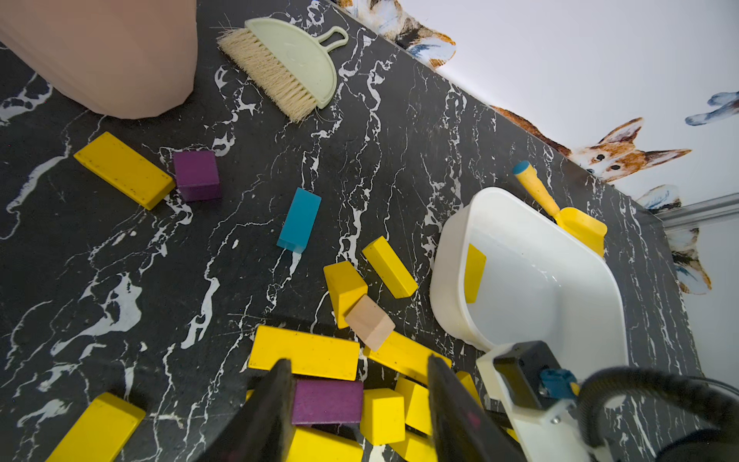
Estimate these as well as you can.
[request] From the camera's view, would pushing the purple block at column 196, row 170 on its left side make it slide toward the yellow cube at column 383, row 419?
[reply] yes
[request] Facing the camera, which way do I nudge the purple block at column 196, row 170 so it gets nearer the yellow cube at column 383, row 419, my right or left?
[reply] left
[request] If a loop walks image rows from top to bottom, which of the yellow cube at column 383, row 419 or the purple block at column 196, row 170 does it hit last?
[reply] the yellow cube
